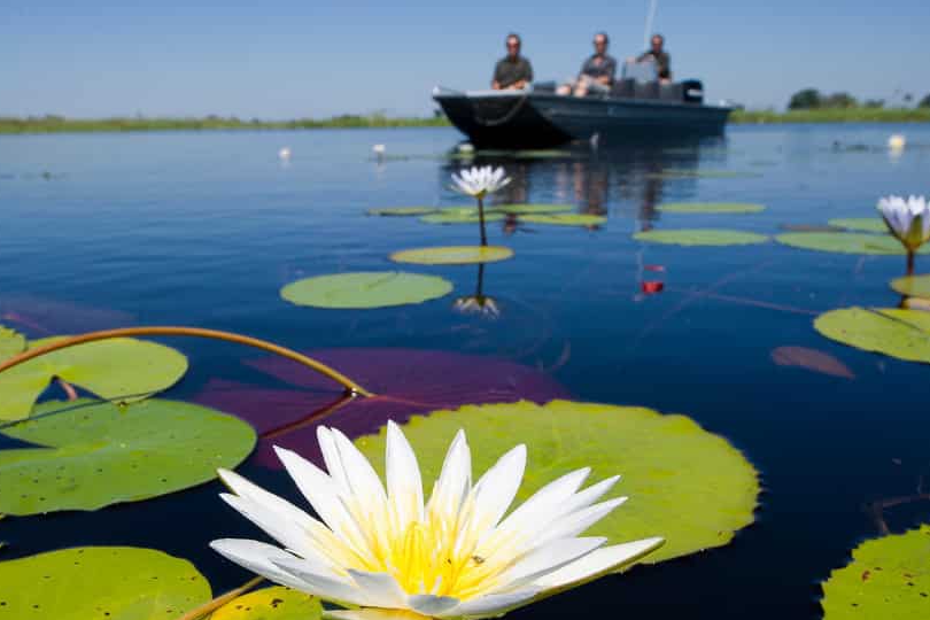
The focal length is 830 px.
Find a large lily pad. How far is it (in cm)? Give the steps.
Pixel: (607, 444)
Edge pixels: (357, 440), (753, 500)
Size in pixels = √((753 − 357)² + (500 − 440)²) = 401 px
Actual size ≈ 18.4 cm
Distance = focal length × actual size / size in pixels = 830 × 18.4 / 401 = 38.1 cm
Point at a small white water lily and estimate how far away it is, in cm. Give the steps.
Pixel: (424, 536)
Edge pixels: (211, 543), (659, 543)
Size in pixels = 659 − 211 = 448 px
Actual size ≈ 12.4 cm
Distance = focal length × actual size / size in pixels = 830 × 12.4 / 448 = 23.0 cm
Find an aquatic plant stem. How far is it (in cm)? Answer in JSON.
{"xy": [74, 342], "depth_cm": 39.8}
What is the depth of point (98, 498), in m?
0.371
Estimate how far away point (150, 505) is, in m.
0.390
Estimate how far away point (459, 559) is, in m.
0.231
